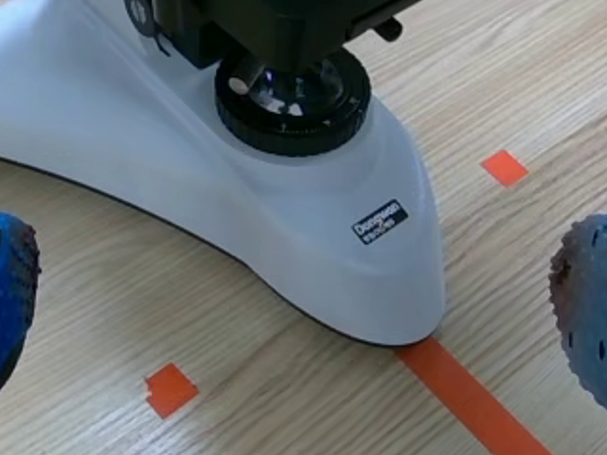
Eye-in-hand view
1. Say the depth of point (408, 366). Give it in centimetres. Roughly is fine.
Estimated at 33 cm.
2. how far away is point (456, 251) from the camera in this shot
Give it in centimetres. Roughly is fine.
Depth: 37 cm.
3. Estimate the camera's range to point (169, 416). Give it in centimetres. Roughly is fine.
It's about 31 cm away.
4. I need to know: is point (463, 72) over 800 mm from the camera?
no
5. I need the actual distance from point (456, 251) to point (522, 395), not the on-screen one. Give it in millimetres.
~78 mm
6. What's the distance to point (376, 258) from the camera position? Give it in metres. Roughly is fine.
It's 0.30 m away.
